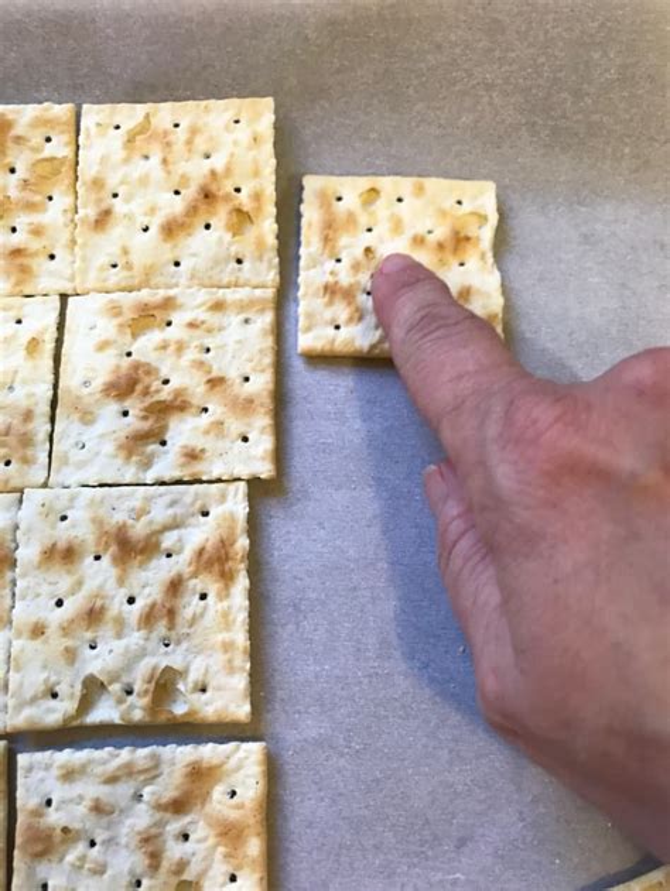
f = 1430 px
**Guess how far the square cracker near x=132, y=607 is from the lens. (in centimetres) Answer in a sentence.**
The camera sees the square cracker near x=132, y=607 at a depth of 30 cm.

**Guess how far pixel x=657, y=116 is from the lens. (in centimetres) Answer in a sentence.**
The camera sees pixel x=657, y=116 at a depth of 34 cm.

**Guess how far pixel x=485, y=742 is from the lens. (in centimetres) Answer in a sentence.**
The camera sees pixel x=485, y=742 at a depth of 30 cm.

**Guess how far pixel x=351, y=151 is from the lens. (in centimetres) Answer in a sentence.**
The camera sees pixel x=351, y=151 at a depth of 34 cm.

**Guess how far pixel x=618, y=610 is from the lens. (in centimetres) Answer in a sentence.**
The camera sees pixel x=618, y=610 at a depth of 26 cm.

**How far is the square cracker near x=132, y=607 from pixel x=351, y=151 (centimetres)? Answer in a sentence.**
The segment joining the square cracker near x=132, y=607 and pixel x=351, y=151 has a length of 12 cm.

